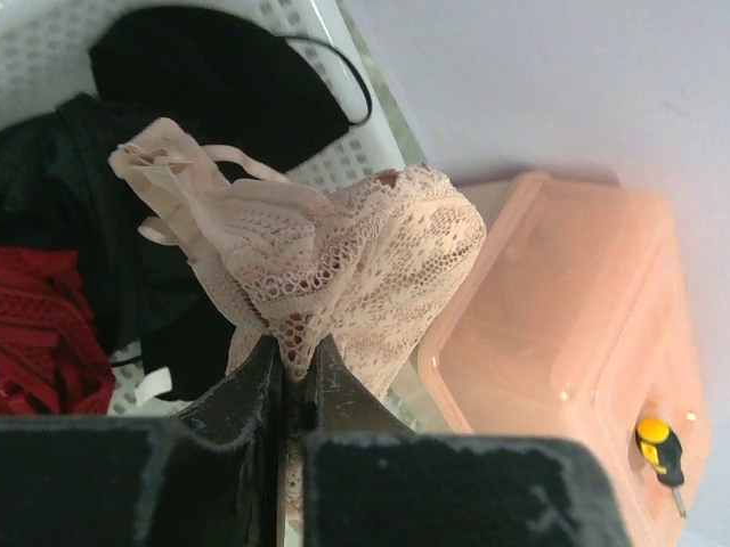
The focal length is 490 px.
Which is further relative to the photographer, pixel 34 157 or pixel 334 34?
pixel 334 34

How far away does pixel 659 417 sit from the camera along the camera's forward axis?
1.390 ft

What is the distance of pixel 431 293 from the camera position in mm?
154

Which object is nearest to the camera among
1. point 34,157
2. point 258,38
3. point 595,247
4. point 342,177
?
point 34,157

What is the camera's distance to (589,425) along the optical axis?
0.333 metres

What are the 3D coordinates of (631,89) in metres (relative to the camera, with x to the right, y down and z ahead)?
(0.179, -0.124, 0.346)

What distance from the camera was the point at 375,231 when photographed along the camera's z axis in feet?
0.418

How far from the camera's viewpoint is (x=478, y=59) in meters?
0.393

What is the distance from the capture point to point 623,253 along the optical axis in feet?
1.191

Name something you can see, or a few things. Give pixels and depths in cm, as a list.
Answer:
- black garment [218, 68]: 25.8 cm
- bra [343, 251]: 12.0 cm

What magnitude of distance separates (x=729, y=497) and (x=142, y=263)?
2.744 feet

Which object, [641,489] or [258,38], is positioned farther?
[641,489]

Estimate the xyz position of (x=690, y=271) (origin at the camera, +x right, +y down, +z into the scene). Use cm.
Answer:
(27.6, -0.1, 44.0)

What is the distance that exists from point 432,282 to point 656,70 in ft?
0.902

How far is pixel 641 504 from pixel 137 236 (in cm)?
46.1

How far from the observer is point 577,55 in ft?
1.141

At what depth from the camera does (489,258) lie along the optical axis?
0.396m

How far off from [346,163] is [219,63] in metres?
0.106
